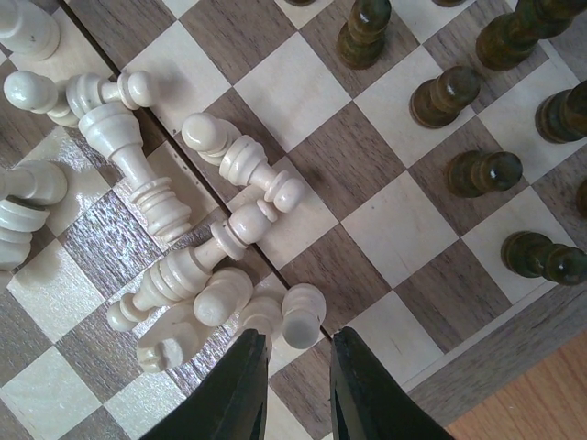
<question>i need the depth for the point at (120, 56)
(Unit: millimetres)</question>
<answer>Around 128 millimeters.</answer>
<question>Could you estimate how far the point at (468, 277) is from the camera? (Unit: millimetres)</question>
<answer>126 millimeters from the camera.</answer>
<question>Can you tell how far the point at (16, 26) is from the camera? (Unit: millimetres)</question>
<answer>Depth: 116 millimeters.</answer>
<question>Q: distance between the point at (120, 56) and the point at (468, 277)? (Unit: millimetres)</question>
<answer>I get 147 millimeters.</answer>
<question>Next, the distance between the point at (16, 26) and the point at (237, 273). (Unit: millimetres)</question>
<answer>approx 108 millimeters</answer>
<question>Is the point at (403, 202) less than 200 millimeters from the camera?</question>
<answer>yes</answer>
